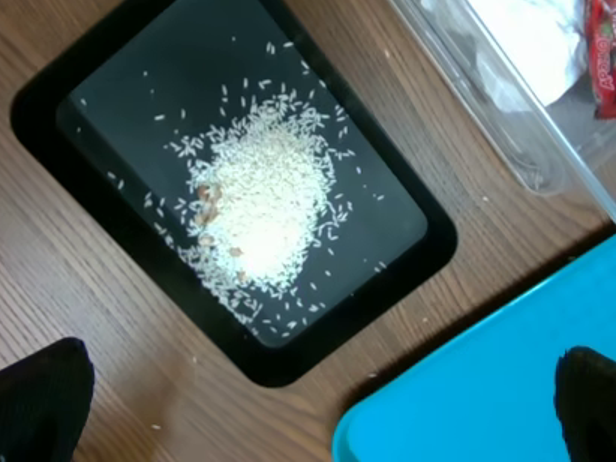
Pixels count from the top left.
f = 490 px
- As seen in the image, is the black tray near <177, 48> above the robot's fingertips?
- Yes.
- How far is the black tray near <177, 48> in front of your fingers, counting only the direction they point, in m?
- Roughly 0.281 metres.
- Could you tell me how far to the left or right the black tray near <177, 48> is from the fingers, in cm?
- I'd say 10.6 centimetres to the left.
